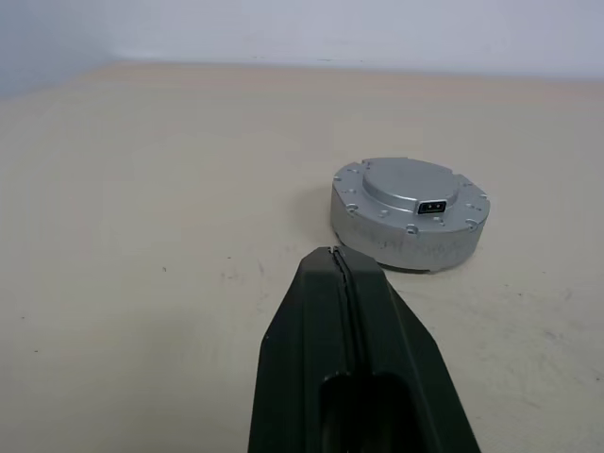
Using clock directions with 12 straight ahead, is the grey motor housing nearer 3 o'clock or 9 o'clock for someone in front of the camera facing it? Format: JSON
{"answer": "9 o'clock"}
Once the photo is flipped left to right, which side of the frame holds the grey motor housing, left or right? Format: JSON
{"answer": "left"}
